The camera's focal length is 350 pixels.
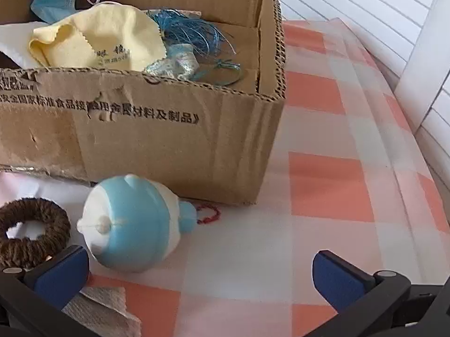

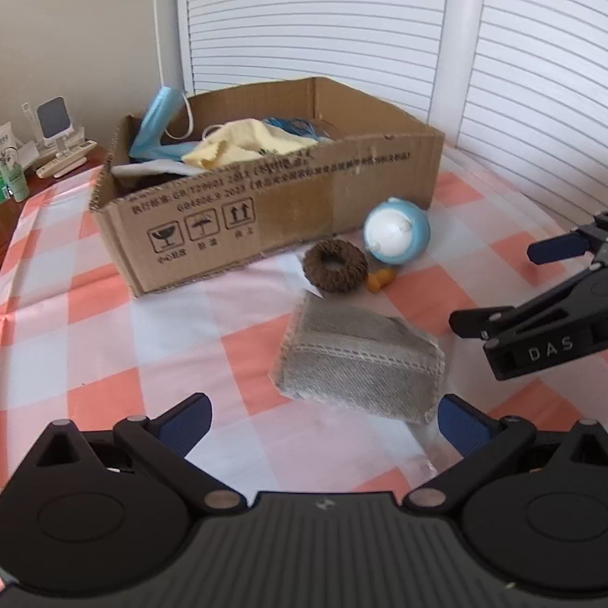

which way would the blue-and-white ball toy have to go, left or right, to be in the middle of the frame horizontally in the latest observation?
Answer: left
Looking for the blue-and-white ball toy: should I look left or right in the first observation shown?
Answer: left
